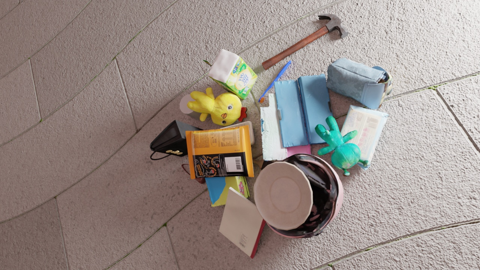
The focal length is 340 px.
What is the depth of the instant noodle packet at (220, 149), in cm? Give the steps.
Endpoints: (187, 152), (251, 152)
Physical size ≈ 20.4 cm
Size in the image = 251 − 187 = 64 px
Depth = focal length × physical size ÷ size in the image = 340 × 20.4 ÷ 64 = 108.4 cm
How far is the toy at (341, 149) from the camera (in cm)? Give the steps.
Endpoints: (316, 125), (367, 166)
Physical size ≈ 18.7 cm
Size in the image = √((367 − 316)² + (166 − 125)²) = 65 px
Depth = focal length × physical size ÷ size in the image = 340 × 18.7 ÷ 65 = 97.8 cm
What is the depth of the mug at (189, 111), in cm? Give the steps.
Endpoints: (185, 94), (198, 119)
Physical size ≈ 10.2 cm
Size in the image = √((198 − 185)² + (119 − 94)²) = 28 px
Depth = focal length × physical size ÷ size in the image = 340 × 10.2 ÷ 28 = 123.9 cm
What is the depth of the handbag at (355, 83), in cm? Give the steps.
Endpoints: (328, 65), (389, 94)
Physical size ≈ 20.5 cm
Size in the image = √((389 − 328)² + (94 − 65)²) = 68 px
Depth = focal length × physical size ÷ size in the image = 340 × 20.5 ÷ 68 = 102.5 cm
